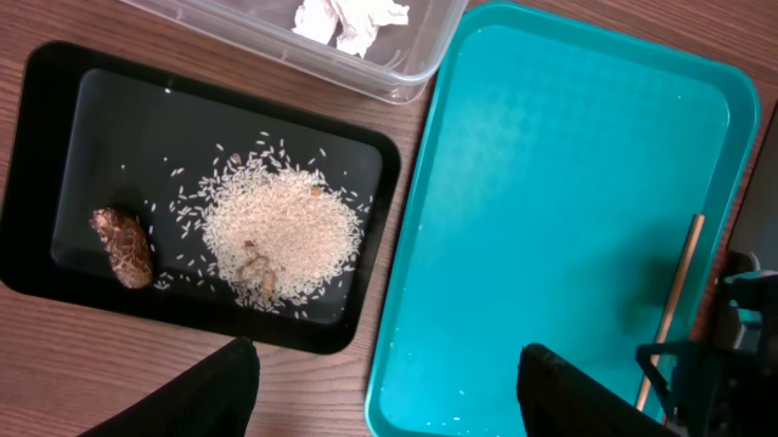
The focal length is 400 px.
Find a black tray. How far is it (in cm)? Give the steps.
Location: (84, 134)
Edge pixels: (158, 319), (221, 89)
Size in pixels = sqrt((221 - 158)^2 + (319 - 89)^2) = 238 px
Physical size: about 19.8 cm
Depth = focal length * physical size / size in pixels = 400 * 19.8 / 238 = 33.3 cm
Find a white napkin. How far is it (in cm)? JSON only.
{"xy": [347, 18], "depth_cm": 29.1}
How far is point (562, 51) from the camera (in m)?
0.348
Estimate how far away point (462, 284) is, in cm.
36.9
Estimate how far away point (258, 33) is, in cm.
28.8
